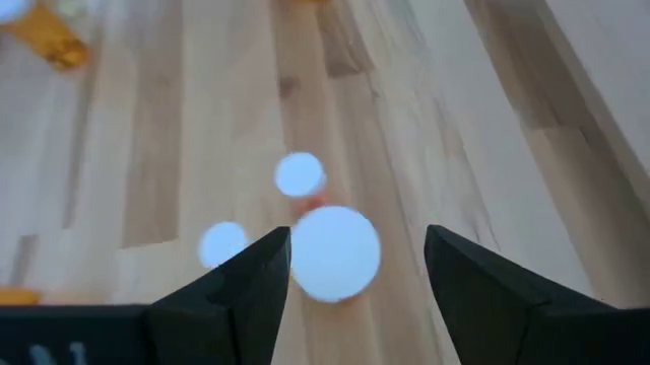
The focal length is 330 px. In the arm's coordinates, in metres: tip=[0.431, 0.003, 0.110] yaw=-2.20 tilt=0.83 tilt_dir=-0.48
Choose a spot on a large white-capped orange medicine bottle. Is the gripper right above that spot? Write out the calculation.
Large white-capped orange medicine bottle: at (335, 251)
Spot straight below the gripper: (367, 268)
Offset right in the picture ≈ -0.014 m
Offset up in the picture ≈ 0.007 m
Picture right, in the arm's axes = (cos(yaw), sin(yaw)) = (cos(-2.20), sin(-2.20)) = (-0.589, -0.808)
Picture up, in the arm's axes = (-sin(yaw), cos(yaw)) = (0.808, -0.589)
Move = offset right * picture right + offset up * picture up = -0.014 * (-0.589, -0.808) + 0.007 * (0.808, -0.589) = (0.014, 0.007) m
Goal = tip + move = (0.431, 0.003) + (0.014, 0.007) = (0.445, 0.010) m
Length of the move = sqrt(0.014^2 + 0.007^2) = 0.016 m
Lined up (within 0.02 m)? 0.016 < 0.02, so yes
